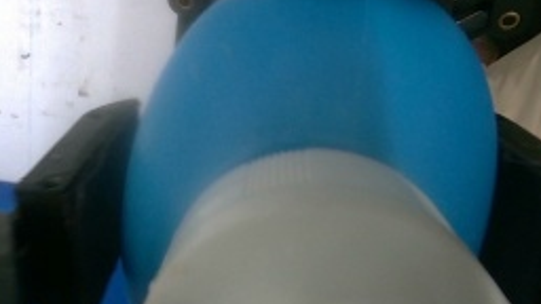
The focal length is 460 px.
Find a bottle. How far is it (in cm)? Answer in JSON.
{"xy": [313, 167], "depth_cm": 6.5}
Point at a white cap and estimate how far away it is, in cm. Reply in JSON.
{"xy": [320, 262], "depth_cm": 4.9}
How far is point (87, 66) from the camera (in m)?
0.334
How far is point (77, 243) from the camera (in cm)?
7.5
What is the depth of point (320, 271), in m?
0.049
